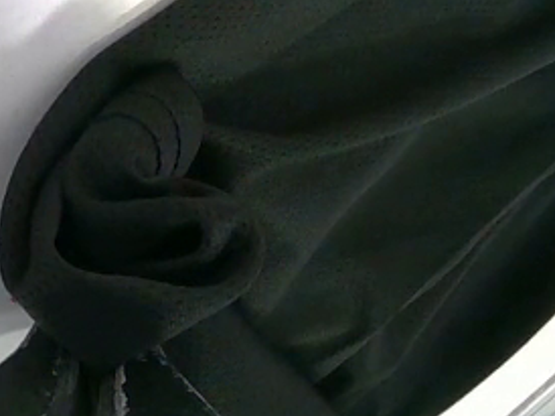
Depth of pixel (x=183, y=78) from the viewer? 0.128m
From where this photo was taken, how far away is pixel (x=422, y=145)? 0.185m
Out of pixel (x=63, y=352) and pixel (x=229, y=376), which one is the farther away? pixel (x=229, y=376)
Estimate the real-world distance between pixel (x=183, y=78) and pixel (x=395, y=226). 0.085m
Pixel (x=39, y=171) — depth? 0.121m
Order pixel (x=505, y=323) and pixel (x=395, y=226) by distance to the camera: which is closest? pixel (x=395, y=226)
I need the actual distance from pixel (x=422, y=145) to pixel (x=229, y=376), not the on-screen one. 0.067m
If you measured straight from pixel (x=505, y=323) to pixel (x=39, y=171) with a ruler, what would you get? 0.188m
